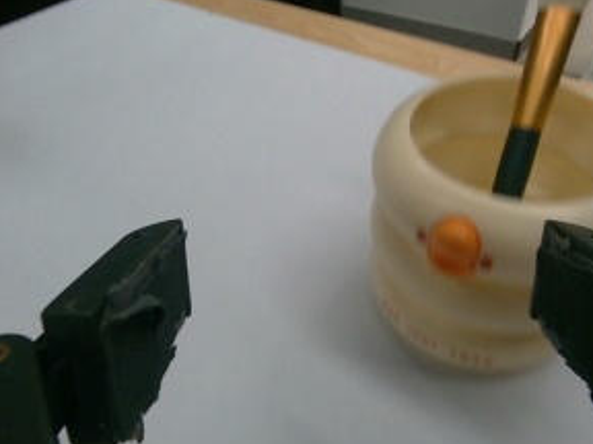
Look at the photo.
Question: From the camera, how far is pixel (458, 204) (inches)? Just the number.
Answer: 6

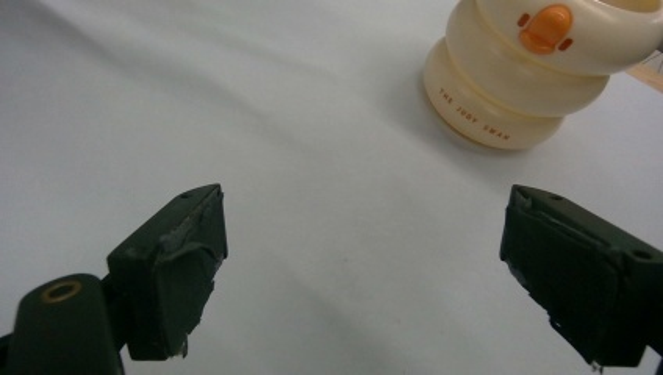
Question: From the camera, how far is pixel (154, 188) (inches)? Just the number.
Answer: 7

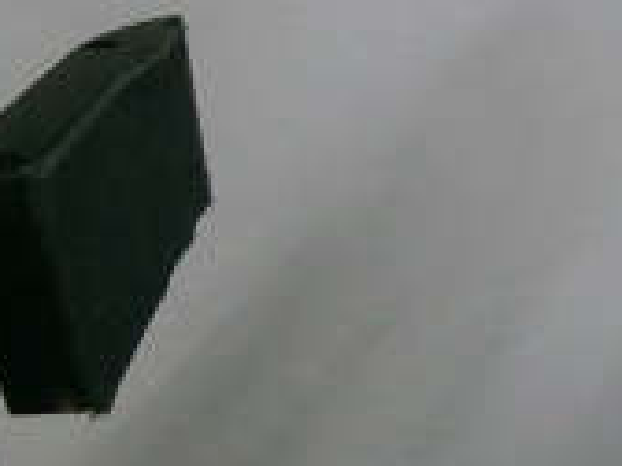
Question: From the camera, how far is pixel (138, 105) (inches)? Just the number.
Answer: 4

